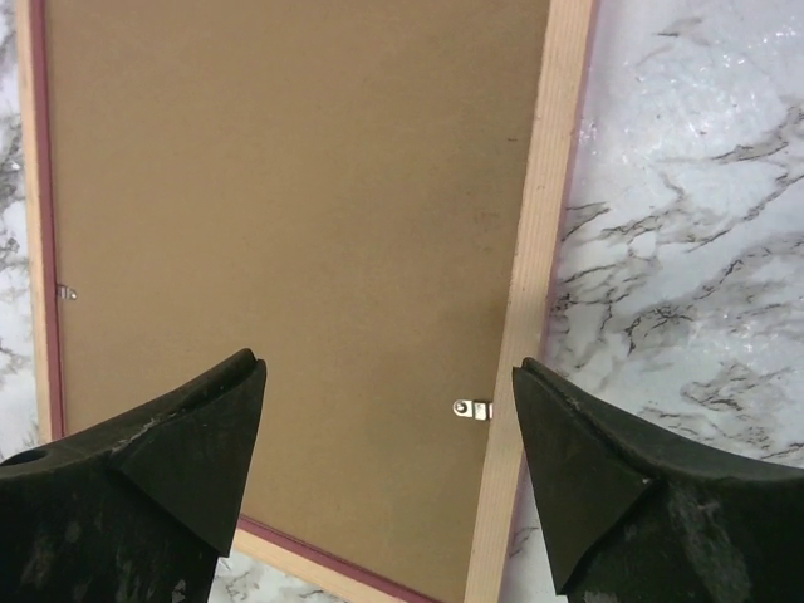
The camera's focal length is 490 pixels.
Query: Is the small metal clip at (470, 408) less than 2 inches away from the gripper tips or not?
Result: Nope.
